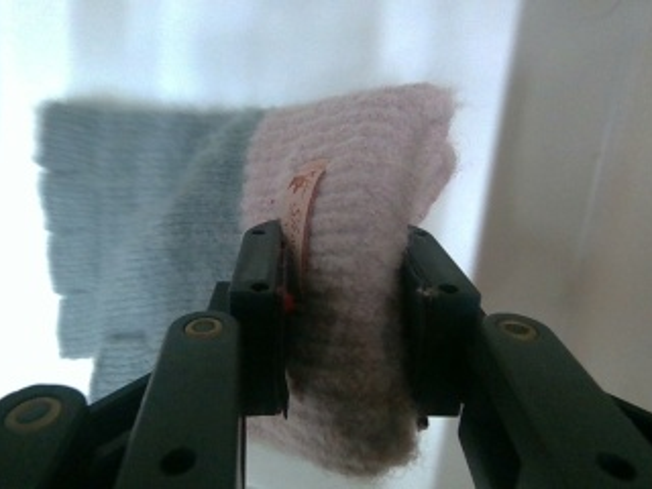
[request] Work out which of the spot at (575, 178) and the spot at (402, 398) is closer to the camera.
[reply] the spot at (402, 398)
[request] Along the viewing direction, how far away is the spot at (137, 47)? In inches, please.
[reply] roughly 6.0 inches
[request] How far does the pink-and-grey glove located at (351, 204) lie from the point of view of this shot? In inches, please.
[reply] roughly 3.5 inches
